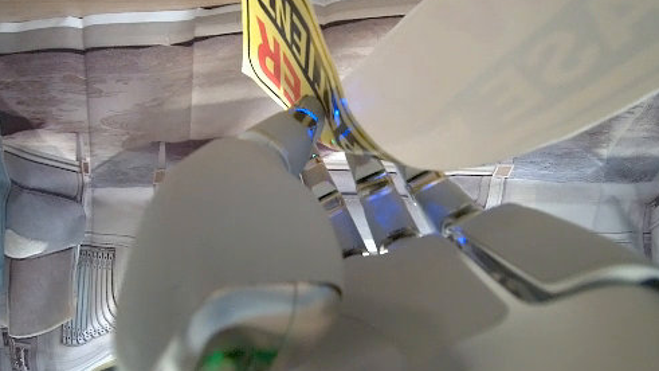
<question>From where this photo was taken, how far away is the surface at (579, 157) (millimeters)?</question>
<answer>546 mm</answer>
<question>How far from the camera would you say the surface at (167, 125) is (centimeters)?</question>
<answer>51.4 cm</answer>
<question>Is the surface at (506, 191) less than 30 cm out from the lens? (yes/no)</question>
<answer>no</answer>
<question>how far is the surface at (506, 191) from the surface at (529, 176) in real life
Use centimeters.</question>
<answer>4.4 cm</answer>
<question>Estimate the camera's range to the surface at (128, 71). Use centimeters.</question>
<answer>52.4 cm</answer>
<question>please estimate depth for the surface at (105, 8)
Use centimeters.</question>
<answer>48.4 cm</answer>
